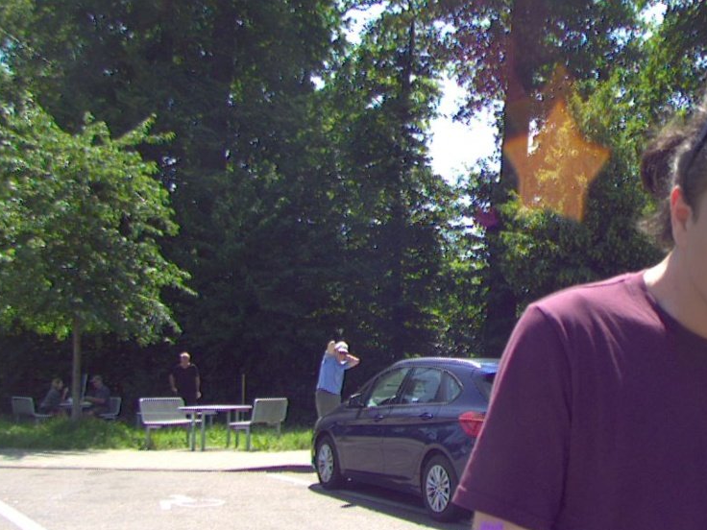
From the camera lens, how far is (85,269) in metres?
18.7

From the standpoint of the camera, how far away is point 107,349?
3003 centimetres

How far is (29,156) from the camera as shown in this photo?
19.1 m

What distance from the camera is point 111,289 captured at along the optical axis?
1881 centimetres

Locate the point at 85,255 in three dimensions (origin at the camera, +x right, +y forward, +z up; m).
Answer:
(-4.94, 18.96, 0.09)

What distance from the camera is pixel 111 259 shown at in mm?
18870

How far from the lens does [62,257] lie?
1921 cm

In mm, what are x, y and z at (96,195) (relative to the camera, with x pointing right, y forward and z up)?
(-4964, 19998, 1244)

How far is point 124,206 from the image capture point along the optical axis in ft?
65.3

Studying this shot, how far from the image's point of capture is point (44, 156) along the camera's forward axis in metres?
18.8

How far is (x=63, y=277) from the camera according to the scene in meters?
18.9

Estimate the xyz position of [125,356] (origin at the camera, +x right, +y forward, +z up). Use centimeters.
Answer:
(-699, 3104, -288)
